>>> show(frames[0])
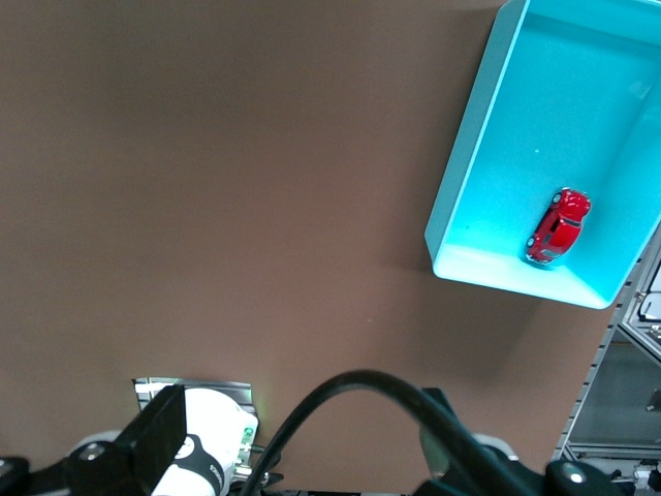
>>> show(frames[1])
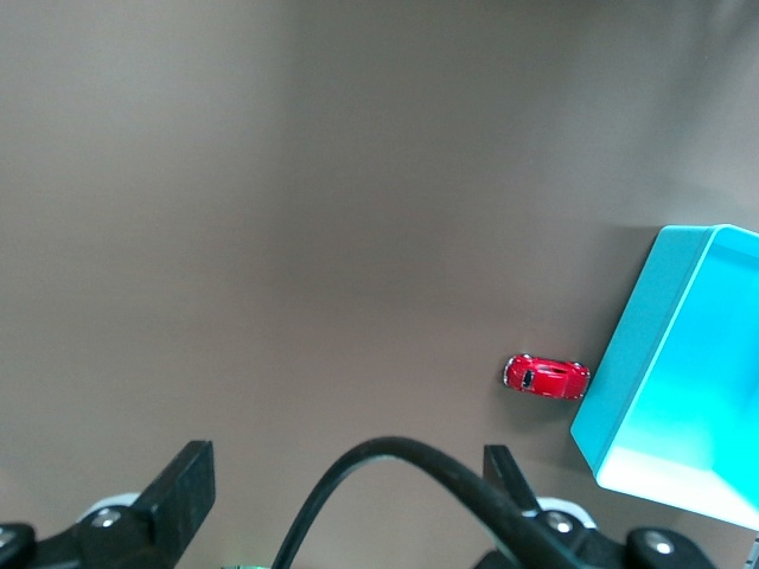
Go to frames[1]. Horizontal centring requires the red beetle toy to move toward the left.
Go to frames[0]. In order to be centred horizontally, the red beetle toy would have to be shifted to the left.
